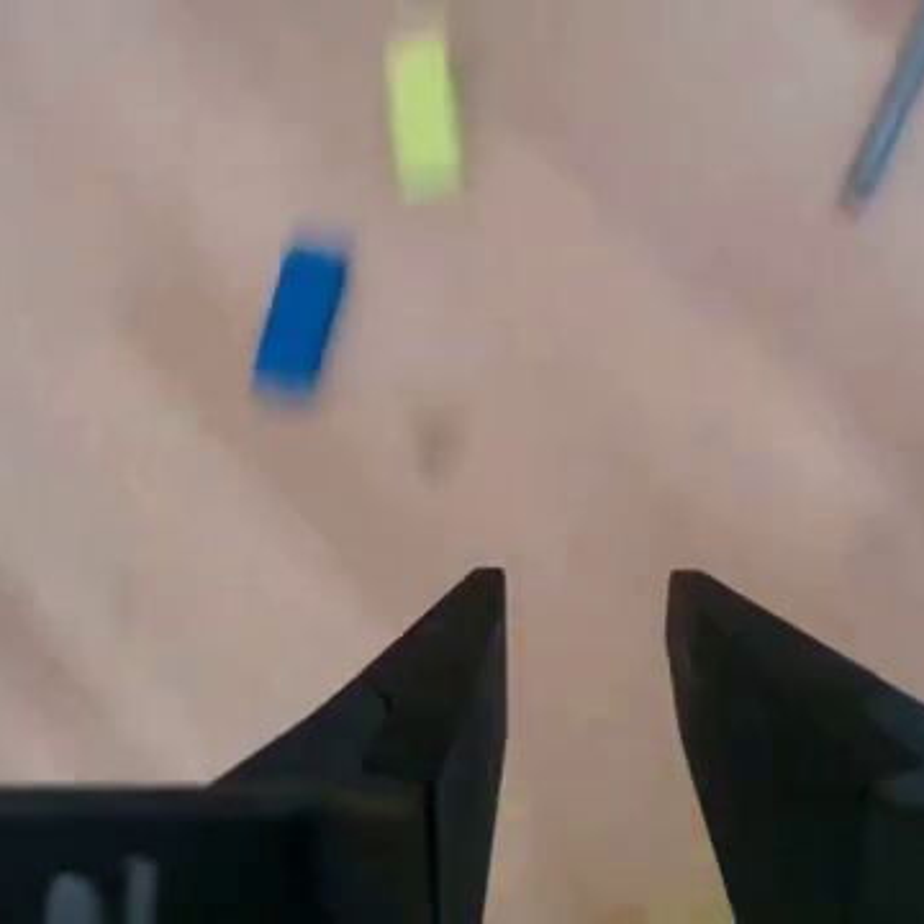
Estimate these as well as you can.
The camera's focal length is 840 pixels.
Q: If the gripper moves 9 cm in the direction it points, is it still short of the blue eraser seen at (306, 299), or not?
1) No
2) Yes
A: 2)
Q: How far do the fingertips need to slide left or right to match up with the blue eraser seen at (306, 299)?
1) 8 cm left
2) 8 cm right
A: 1)
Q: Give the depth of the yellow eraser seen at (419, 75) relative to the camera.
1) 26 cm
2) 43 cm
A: 1)
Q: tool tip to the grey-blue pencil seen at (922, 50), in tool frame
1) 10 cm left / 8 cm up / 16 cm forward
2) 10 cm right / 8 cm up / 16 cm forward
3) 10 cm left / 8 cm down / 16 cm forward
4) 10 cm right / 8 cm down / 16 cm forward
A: 2)
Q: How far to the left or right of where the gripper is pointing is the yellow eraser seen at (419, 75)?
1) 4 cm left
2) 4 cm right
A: 1)
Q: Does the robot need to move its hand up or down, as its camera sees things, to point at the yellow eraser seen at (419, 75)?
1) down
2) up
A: 2)
